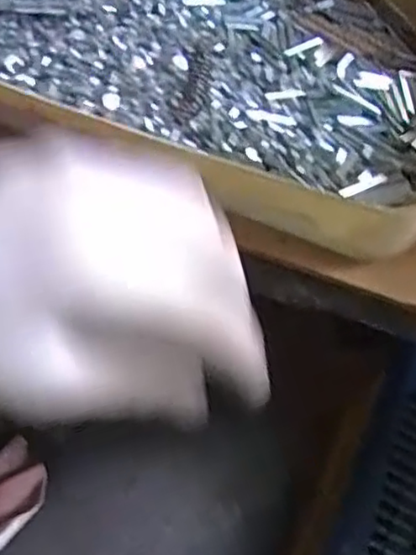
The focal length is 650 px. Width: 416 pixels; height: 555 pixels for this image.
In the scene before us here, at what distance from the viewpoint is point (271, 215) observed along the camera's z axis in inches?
11.85

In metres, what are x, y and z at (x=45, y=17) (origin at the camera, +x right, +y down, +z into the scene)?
(-0.091, -0.147, 0.350)

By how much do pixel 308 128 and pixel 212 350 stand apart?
0.533 feet

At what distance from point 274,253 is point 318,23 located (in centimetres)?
17.2

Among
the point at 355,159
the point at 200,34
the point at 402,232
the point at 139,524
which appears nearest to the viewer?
the point at 402,232

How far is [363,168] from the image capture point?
0.318 m

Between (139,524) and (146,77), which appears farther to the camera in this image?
(139,524)

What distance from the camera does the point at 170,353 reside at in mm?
211

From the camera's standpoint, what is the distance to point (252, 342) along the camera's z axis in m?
0.224

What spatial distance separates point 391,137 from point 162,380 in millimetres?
196

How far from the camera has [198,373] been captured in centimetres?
21.8

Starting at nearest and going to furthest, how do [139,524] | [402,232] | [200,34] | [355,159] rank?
[402,232], [355,159], [200,34], [139,524]

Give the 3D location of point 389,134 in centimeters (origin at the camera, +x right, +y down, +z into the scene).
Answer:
(9.4, -7.4, 34.0)

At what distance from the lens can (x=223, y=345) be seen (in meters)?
0.215

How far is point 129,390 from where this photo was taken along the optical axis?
214 millimetres

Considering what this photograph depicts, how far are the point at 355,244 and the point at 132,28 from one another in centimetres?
18.1

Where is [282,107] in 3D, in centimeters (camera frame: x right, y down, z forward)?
(4.0, -9.1, 34.4)

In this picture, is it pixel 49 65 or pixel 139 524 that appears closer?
pixel 49 65

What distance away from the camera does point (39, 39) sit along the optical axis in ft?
1.113

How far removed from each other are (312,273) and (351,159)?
0.060 meters

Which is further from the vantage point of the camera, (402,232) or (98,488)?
(98,488)

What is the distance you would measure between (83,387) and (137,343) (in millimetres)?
22

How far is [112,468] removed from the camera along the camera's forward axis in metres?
0.446
